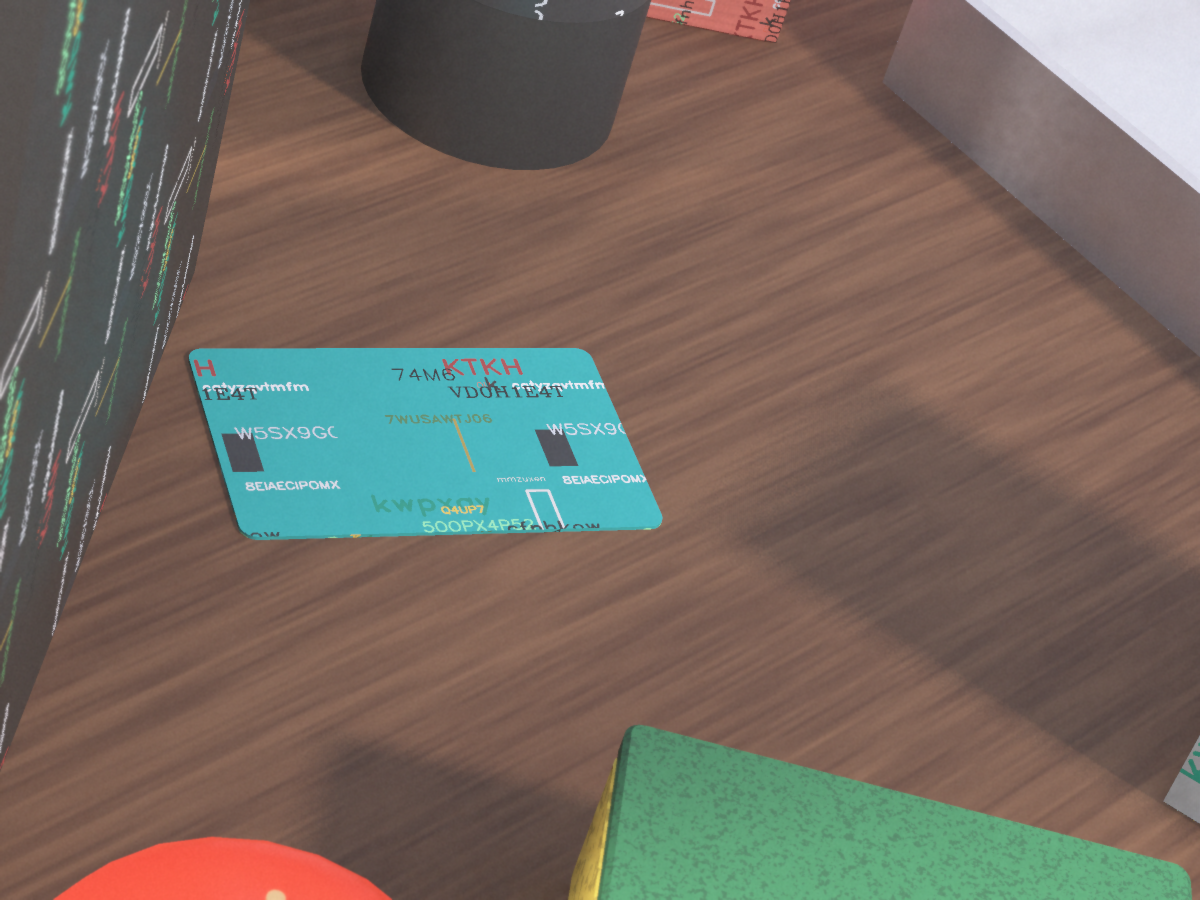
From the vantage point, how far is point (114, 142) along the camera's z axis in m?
0.403

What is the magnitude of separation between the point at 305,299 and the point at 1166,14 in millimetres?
292

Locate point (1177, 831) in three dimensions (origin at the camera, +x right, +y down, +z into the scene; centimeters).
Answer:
(10.8, 7.1, 54.2)

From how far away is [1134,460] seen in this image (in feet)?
2.055

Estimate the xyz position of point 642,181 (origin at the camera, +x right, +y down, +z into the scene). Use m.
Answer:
(0.010, -0.061, 0.659)

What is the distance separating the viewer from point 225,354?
575 mm

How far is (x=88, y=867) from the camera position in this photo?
0.470m

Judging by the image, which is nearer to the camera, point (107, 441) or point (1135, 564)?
point (107, 441)

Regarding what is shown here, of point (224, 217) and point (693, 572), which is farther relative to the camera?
point (224, 217)

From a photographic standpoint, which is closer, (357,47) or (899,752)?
(899,752)

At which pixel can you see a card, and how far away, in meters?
(418, 442), 0.570 meters

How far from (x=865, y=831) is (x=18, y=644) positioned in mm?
138

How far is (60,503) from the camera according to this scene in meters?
0.460

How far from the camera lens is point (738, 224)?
656mm

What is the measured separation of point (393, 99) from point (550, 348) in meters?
0.082

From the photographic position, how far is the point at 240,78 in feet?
2.132

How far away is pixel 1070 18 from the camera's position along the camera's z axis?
29.40 inches

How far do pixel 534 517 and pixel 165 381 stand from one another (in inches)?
3.03
